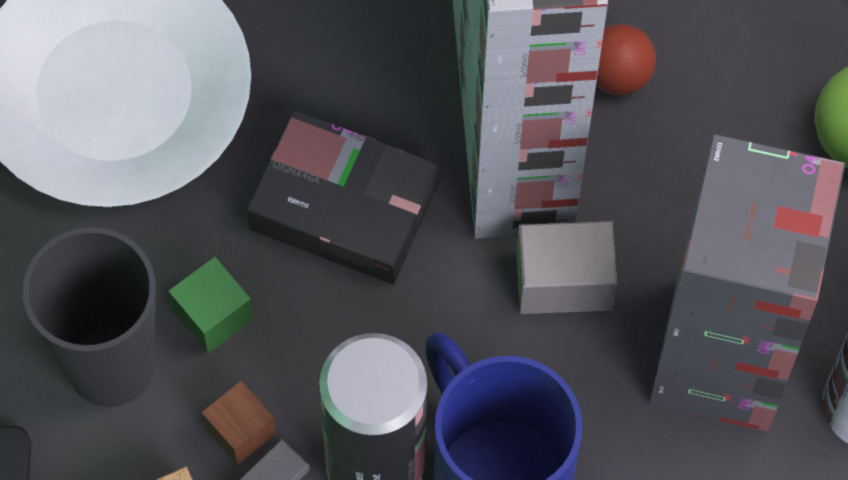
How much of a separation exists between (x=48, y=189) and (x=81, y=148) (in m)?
0.038

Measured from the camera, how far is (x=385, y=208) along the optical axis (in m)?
1.537

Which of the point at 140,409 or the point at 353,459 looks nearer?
the point at 353,459

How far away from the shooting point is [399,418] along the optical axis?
138.1 centimetres

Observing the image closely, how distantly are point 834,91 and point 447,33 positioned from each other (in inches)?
8.83

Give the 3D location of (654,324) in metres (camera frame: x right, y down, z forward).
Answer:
(0.126, 0.046, 1.544)

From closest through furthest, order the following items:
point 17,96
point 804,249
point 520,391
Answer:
point 804,249 → point 520,391 → point 17,96

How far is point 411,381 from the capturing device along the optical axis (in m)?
1.388

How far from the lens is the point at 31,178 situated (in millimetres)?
1554

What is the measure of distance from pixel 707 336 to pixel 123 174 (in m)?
0.353

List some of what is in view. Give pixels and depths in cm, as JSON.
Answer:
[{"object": "block", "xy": [566, 267], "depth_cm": 151.1}]

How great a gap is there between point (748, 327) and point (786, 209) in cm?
6.9

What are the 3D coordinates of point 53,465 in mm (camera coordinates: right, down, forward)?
(-198, 121, 1510)

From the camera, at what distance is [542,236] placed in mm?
1517

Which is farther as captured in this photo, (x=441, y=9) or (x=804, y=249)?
(x=441, y=9)

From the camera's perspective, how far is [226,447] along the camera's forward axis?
4.929ft

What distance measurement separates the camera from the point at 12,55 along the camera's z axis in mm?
1590

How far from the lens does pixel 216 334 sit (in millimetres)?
1521
